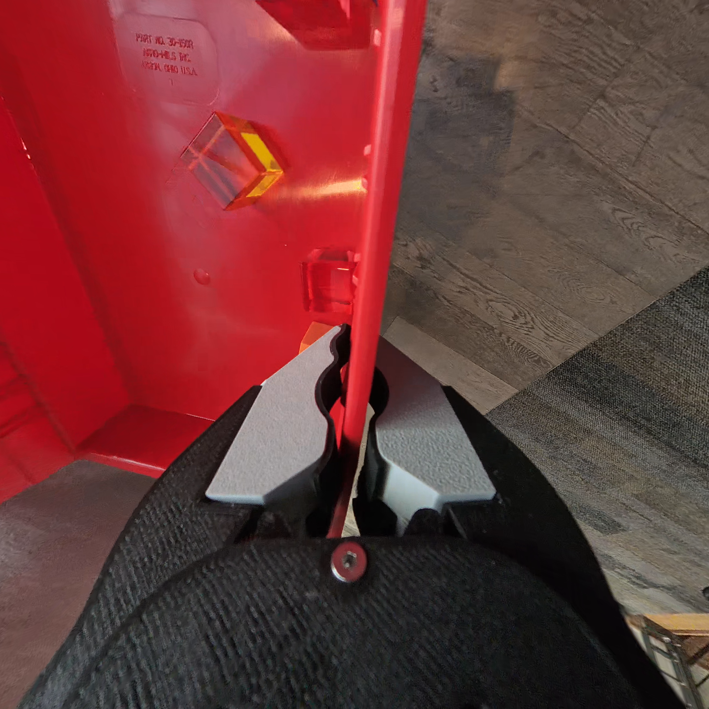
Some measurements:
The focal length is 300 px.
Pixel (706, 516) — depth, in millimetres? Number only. 1273
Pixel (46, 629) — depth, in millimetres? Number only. 215
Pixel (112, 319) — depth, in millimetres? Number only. 204
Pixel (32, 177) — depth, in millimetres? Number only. 156
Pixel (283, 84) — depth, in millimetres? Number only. 127
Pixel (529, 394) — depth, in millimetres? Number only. 1187
